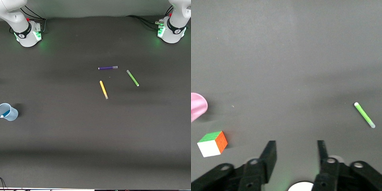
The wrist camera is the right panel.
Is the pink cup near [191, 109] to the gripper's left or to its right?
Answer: left
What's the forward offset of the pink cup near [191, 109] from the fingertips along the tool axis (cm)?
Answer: 28.7 centimetres
